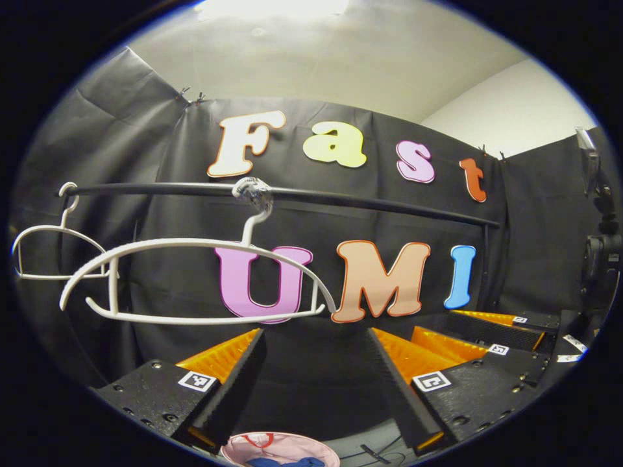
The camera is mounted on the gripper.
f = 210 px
camera depth of the rail @ column 356, row 200 (inches):
9.8
more distant: pixel column 295, row 105 or pixel column 403, row 327:
pixel column 295, row 105
range to pixel column 161, row 258 (inches):
22.1
camera-to-pixel column 344, row 223 distance (inches):
23.6
measured distance the rail @ column 356, row 200 to pixel column 398, row 161 (inches):
22.1
pixel column 398, row 161 range from camera (inches):
26.5
